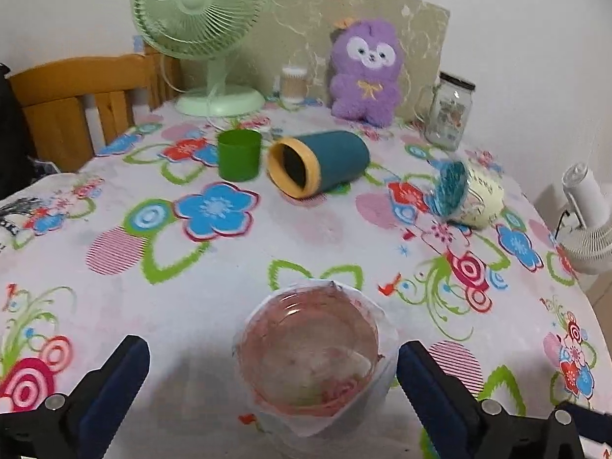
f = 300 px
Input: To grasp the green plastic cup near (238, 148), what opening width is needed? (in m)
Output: ~0.046 m
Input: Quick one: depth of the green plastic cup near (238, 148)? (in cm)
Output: ~30.3 cm
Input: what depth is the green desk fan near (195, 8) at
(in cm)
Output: ~31.7 cm
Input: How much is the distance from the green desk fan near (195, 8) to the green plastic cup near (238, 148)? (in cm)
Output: ~25.2 cm
